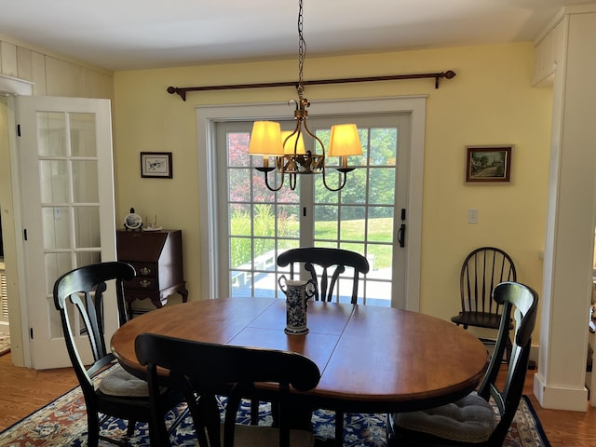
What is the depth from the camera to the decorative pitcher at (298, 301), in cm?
187.6
